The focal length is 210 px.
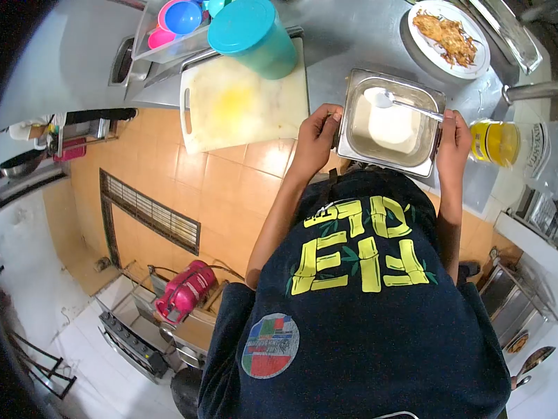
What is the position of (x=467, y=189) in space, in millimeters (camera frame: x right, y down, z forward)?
(439, -51, 356)

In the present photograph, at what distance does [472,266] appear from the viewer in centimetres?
106.1

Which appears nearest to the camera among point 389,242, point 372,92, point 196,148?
point 389,242

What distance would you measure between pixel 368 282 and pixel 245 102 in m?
0.44

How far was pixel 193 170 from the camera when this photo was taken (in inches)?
60.29

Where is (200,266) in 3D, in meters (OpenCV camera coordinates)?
(-0.669, 0.467, 1.665)

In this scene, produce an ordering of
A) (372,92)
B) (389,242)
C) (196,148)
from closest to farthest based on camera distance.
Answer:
(389,242) < (372,92) < (196,148)

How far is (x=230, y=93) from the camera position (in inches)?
17.68

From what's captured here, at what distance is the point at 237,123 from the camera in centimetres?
46.8

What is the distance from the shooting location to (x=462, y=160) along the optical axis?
0.23 meters

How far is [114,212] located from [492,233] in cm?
357.3

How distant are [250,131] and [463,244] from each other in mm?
1630

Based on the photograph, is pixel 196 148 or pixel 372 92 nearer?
pixel 372 92

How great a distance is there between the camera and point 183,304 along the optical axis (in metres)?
1.40

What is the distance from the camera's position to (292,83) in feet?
1.33

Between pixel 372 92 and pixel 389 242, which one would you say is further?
pixel 372 92

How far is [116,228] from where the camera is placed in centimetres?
194.8

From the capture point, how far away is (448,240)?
275mm

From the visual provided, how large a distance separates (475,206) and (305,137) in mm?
454

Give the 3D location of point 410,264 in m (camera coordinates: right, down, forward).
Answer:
(0.158, 0.068, 0.219)

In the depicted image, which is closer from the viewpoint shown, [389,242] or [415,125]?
[389,242]

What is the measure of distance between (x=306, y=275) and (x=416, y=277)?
0.14 metres

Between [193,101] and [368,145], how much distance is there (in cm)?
44.6
